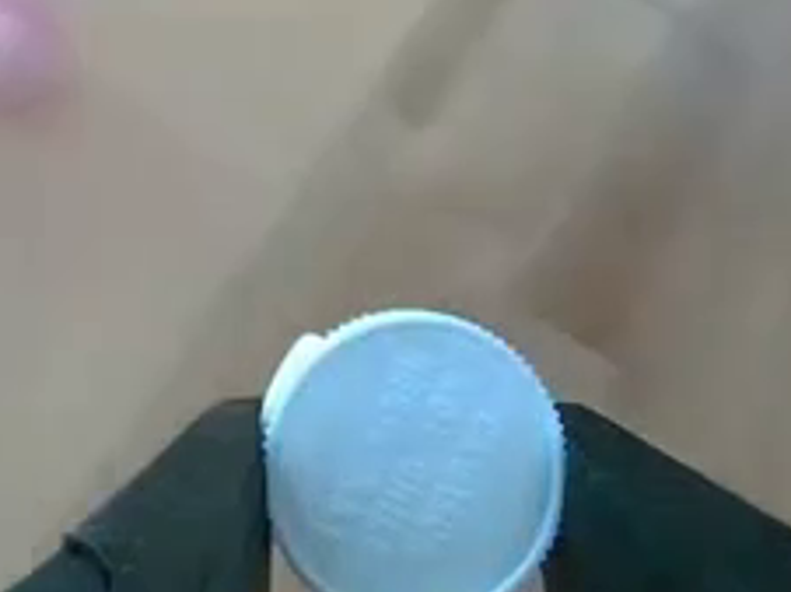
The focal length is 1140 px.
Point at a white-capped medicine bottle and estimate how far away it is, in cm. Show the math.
Pixel: (411, 474)
Edge pixels: (267, 469), (565, 469)
Apparent size = 565 - 267 = 298 px
Real size ≈ 2.5 cm
Distance = focal length * real size / apparent size = 1140 * 2.5 / 298 = 9.6 cm
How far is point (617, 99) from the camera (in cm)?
39.9
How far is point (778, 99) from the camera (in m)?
0.408
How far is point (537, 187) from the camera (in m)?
0.377
